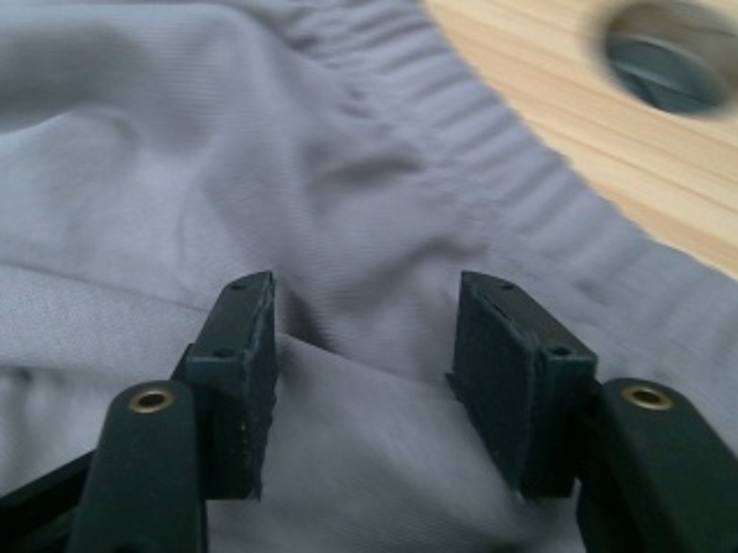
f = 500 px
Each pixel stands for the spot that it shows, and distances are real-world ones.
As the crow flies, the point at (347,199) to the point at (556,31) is 92 millimeters.
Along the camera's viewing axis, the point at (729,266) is 135 millimeters out.
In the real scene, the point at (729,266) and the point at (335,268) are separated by 100 millimeters, point to point.
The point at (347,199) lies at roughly 130 millimeters from the camera.
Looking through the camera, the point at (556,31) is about 162 millimeters away.
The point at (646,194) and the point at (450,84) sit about 62 millimeters from each other.
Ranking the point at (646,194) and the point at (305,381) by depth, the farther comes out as the point at (646,194).
